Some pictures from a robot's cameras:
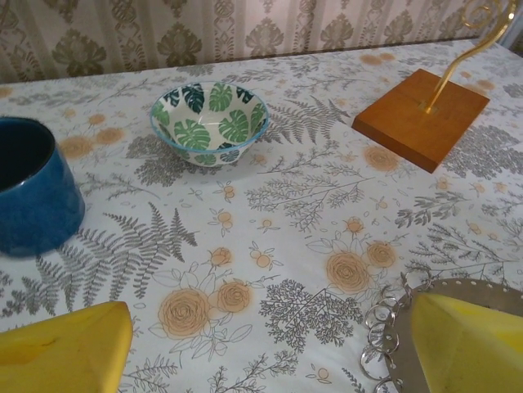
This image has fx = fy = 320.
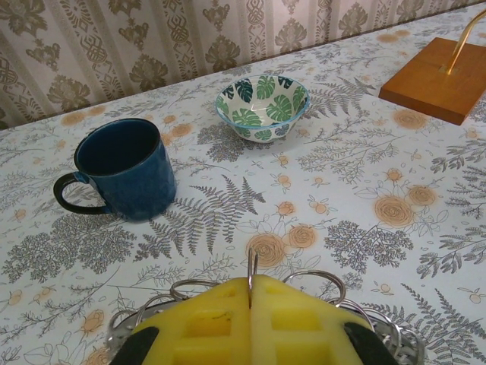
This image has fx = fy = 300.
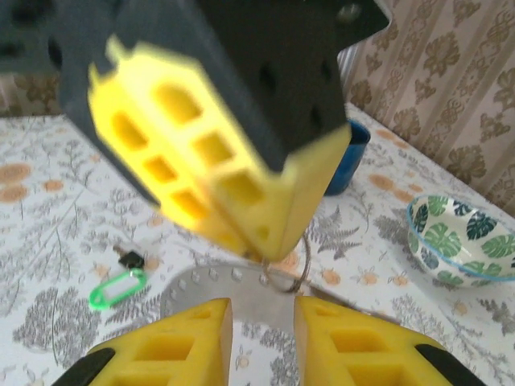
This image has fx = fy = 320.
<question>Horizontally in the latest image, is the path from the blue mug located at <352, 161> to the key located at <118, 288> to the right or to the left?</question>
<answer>Left</answer>
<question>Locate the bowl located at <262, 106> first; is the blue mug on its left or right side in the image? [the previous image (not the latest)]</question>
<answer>Left</answer>
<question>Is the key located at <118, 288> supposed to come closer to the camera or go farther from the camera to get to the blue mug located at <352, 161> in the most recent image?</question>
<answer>Farther</answer>
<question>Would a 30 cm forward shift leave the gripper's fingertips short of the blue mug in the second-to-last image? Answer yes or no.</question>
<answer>No</answer>
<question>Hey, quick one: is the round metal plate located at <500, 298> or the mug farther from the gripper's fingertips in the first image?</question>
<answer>The round metal plate</answer>
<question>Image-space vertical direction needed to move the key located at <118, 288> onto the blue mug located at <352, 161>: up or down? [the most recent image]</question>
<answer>Up</answer>
